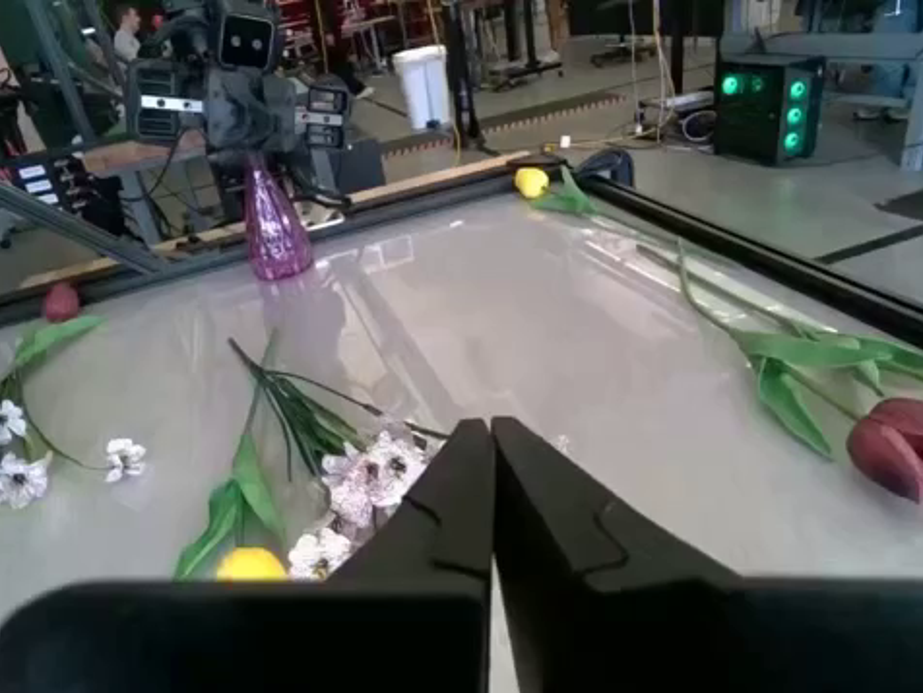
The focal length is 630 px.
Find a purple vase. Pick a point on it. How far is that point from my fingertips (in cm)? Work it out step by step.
Where the fingertips would meet: pixel (477, 450), depth ~ 10.9 cm
Purple vase: pixel (278, 231), depth ~ 65.6 cm
Forward = object depth - fingertip depth = 65.6 - 10.9 = 54.7 cm
Right of the fingertips ~ -15.6 cm
Down from the fingertips ~ -13.6 cm
Total distance = sqrt(forward**2 + right**2 + down**2) = sqrt(54.7**2 + (-15.6)**2 + (-13.6)**2) = 58.5 cm
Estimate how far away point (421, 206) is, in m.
0.779
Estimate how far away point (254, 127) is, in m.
0.502
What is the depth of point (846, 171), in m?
2.888
